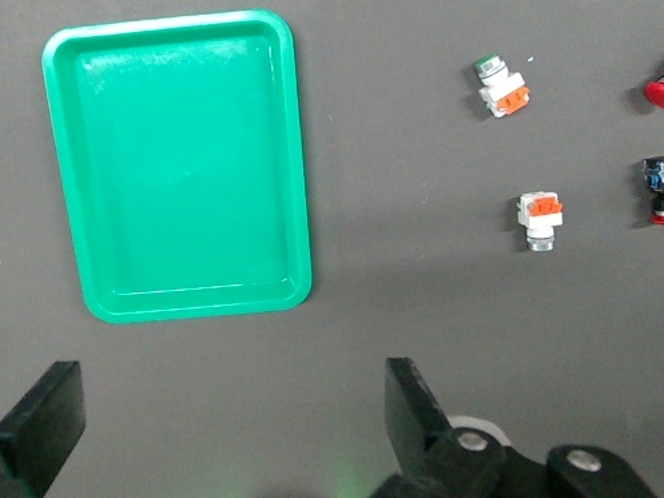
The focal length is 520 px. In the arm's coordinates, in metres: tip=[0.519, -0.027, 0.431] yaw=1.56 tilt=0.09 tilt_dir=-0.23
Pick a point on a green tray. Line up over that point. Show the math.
Green tray: at (177, 115)
Going straight down, the gripper lands at: (267, 184)
Error right in the image ≈ -0.099 m
Error up in the image ≈ 0.079 m
Image right, in the arm's axes = (cos(yaw), sin(yaw)) = (cos(1.56), sin(1.56)) = (0.011, 1.000)
Image up, in the arm's axes = (-sin(yaw), cos(yaw)) = (-1.000, 0.011)
Move = error right * image right + error up * image up = -0.099 * (0.011, 1.000) + 0.079 * (-1.000, 0.011) = (-0.080, -0.098) m
Goal = tip + move = (0.519, -0.027) + (-0.080, -0.098) = (0.439, -0.125) m
Length of the move = sqrt((-0.080)^2 + (-0.098)^2) = 0.127 m
Lined up before moving (within 0.02 m)? 0.127 >= 0.02, so no
